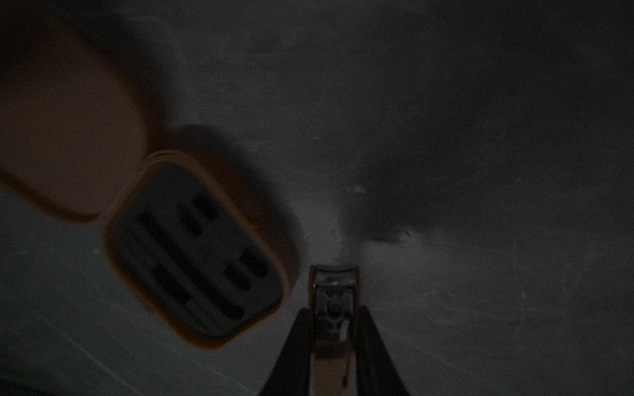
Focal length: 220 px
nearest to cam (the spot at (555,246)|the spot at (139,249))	spot at (555,246)
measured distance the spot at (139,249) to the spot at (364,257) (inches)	5
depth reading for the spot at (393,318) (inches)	5
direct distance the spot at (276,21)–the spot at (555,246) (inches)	6
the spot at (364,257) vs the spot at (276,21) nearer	spot at (276,21)
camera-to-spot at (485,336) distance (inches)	5
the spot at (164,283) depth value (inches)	6
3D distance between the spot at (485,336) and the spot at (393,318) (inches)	2
